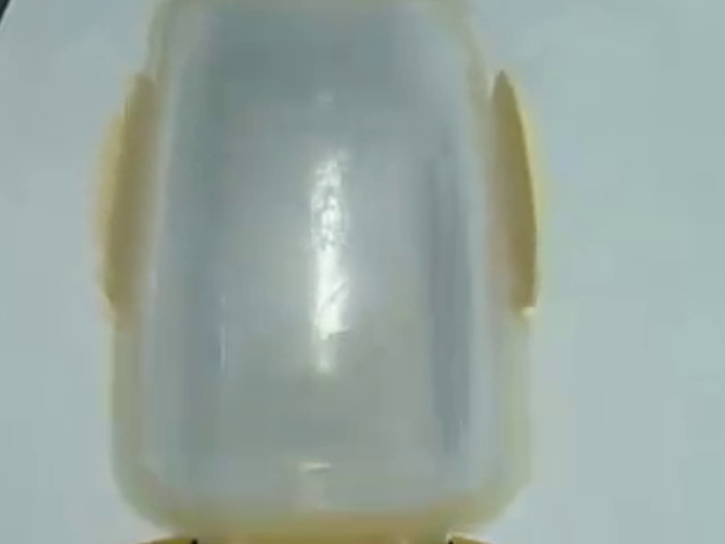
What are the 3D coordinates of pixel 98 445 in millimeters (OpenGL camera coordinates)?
(-107, -70, -169)

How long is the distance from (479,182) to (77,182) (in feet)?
0.597

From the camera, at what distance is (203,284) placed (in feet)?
0.572

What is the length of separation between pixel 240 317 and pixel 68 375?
0.272 feet

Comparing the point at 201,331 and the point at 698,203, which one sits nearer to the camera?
the point at 201,331

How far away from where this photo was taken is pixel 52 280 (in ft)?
0.605

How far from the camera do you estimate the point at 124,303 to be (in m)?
0.180

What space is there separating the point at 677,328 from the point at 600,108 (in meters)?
0.122

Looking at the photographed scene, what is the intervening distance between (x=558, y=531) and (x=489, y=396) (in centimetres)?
7.2

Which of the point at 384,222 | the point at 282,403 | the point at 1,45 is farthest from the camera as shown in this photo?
the point at 1,45

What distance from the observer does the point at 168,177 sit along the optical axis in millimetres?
185

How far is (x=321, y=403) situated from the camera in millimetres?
165

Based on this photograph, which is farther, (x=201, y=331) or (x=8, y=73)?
(x=8, y=73)

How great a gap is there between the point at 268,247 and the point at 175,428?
0.075 metres

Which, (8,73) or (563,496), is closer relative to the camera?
(563,496)

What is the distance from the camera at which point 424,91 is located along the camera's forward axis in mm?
216

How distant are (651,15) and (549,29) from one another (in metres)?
0.108

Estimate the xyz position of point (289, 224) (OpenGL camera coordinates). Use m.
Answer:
(-0.028, 0.018, -0.185)

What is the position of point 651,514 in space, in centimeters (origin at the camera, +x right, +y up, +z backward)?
(14.3, -11.2, -18.4)

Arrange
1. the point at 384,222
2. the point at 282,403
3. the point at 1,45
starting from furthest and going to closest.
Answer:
the point at 1,45, the point at 384,222, the point at 282,403

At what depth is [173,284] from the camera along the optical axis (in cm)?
17.3

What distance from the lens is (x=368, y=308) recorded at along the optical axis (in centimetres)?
17.7

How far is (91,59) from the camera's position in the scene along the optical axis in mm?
215
